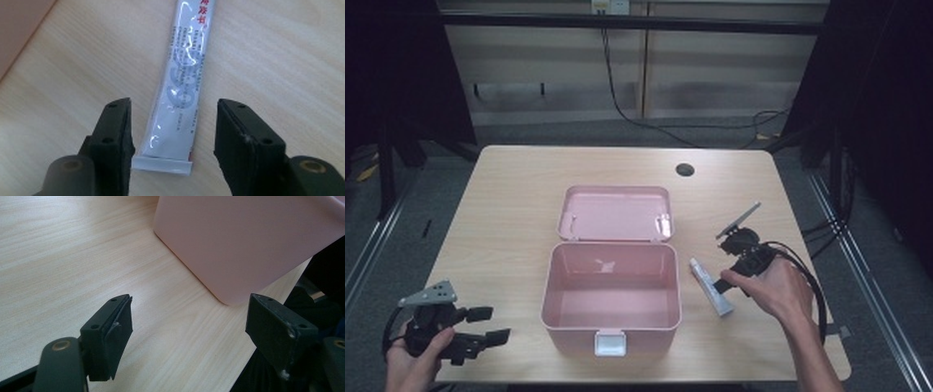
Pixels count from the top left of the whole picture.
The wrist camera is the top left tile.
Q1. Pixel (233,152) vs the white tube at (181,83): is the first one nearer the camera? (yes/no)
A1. Yes.

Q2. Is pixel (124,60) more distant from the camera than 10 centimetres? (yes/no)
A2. Yes.

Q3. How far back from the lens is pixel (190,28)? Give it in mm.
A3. 147 millimetres.

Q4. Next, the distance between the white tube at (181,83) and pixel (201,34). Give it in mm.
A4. 28 millimetres.

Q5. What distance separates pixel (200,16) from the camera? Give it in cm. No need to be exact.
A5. 15 centimetres.

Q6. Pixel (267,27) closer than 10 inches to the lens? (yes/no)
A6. Yes.

